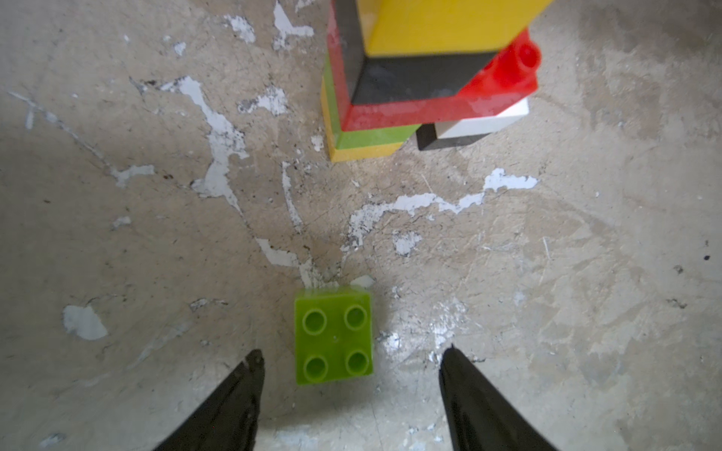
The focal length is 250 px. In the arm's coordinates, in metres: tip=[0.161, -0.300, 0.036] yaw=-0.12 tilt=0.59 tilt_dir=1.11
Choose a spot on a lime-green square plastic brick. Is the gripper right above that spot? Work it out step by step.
Lime-green square plastic brick: pixel (333, 335)
Going straight down, the gripper lands at: (355, 358)
Error right in the image ~ -0.009 m
Error up in the image ~ 0.008 m
Image right, in the arm's axes = (cos(yaw), sin(yaw)) = (cos(-0.12), sin(-0.12)) = (0.993, -0.120)
Image up, in the arm's axes = (-sin(yaw), cos(yaw)) = (0.120, 0.993)
Move = error right * image right + error up * image up = -0.009 * (0.993, -0.120) + 0.008 * (0.120, 0.993) = (-0.008, 0.009) m
New position = tip + move = (0.161, -0.300) + (-0.008, 0.009) = (0.153, -0.291) m
Length of the move = sqrt((-0.008)**2 + 0.009**2) = 0.012 m
Lined up (within 0.02 m)? 0.012 < 0.02, so yes
